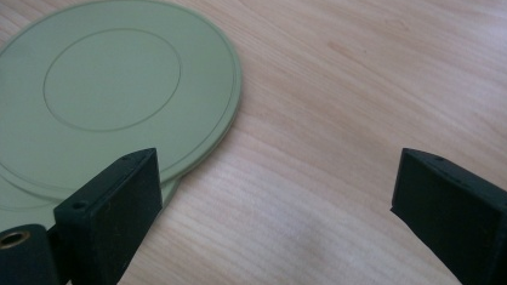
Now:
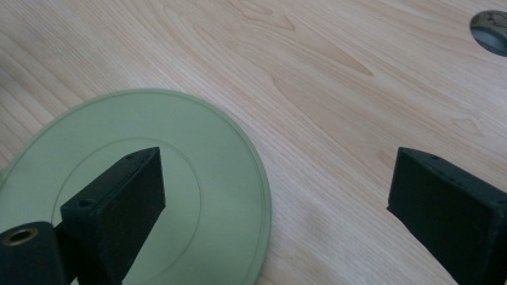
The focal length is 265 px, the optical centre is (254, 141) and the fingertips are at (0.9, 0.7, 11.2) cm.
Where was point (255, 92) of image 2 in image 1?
[223, 5]
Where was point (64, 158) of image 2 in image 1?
[54, 44]
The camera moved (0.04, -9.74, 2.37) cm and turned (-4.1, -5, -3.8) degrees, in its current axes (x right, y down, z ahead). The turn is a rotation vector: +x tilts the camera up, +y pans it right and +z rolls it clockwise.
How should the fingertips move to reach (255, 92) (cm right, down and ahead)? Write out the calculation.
Match in image 1: (223, 5)
Lens distortion: small
Without the rotation = (223, 5) rotated by (4.1, 5, 3.8) degrees = (255, -20)
Shift in y = -20 - 92 = -112 px
Pixels from centre = -20 - 141 = -161 px
Depth = (focal length * move down - pixels from centre * move ahead) / shift = (265 * (-9.74) - (-161) * 2.37) / (-112) = (-2581.1 - (-381.57)) / (-112) = -2199.53 / (-112) = 19.6 cm
Right of the camera = (x - centre x) * depth / focal length = (255 - 254) * 19.6 / 265 = 0.1 cm
Down from the camera = (y - centre y) * depth / focal length = (92 - 141) * 19.6 / 265 = -3.6 cm
Offset = (right, down, depth) - fingertips = (0.1, -3.6, 19.6) - (0.9, 0.7, 11.2) = (-0.8, -4.3, 8.4) cm
If I closed now, would that point be between the fingertips? no
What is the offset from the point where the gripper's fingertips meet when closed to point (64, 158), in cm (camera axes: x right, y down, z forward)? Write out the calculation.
Match in image 1: (54, 44)
Lens distortion: small
Without the rotation = (54, 44) rotated by (4.1, 5, 3.8) degrees = (90, 16)
Shift in y = 16 - 158 = -142 px
Pixels from centre = 16 - 141 = -125 px
Depth = (focal length * move down - pixels from centre * move ahead) / shift = (265 * (-9.74) - (-125) * 2.37) / (-142) = (-2581.1 - (-296.25)) / (-142) = -2284.85 / (-142) = 16.1 cm
Right of the camera: about -11.7 cm
Down from the camera: about 1.0 cm
Offset = (right, down, depth) - fingertips = (-11.7, 1.0, 16.1) - (0.9, 0.7, 11.2) = (-12.6, 0.3, 4.9) cm
If I closed now, would that point be between the fingertips? no
